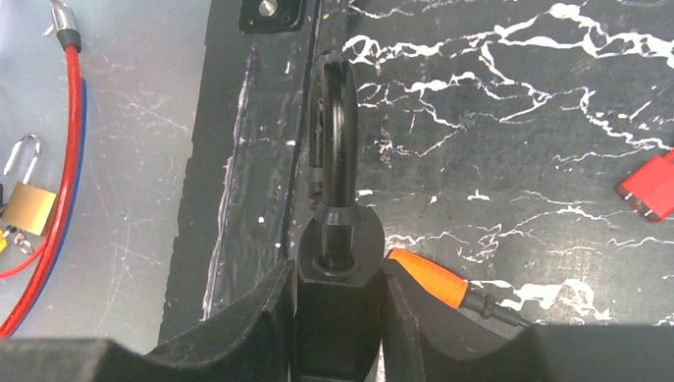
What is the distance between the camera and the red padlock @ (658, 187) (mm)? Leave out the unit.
272

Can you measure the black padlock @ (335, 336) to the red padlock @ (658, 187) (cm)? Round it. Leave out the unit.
27

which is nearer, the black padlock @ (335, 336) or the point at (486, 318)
black padlock @ (335, 336)

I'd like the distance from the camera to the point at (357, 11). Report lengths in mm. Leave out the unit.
403

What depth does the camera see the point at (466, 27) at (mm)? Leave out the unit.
362

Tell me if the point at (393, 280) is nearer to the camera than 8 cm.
nope

